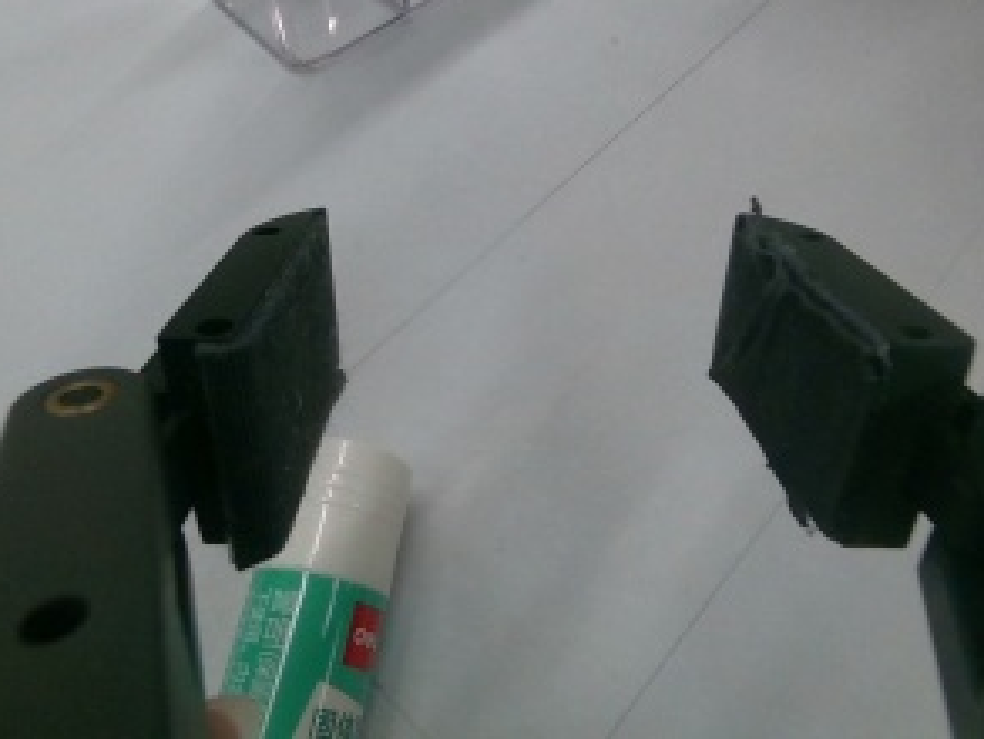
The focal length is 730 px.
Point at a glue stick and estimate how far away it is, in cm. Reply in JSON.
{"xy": [314, 609], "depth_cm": 12.4}
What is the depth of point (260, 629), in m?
0.12
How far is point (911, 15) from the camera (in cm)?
23.5
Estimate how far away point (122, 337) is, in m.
0.18
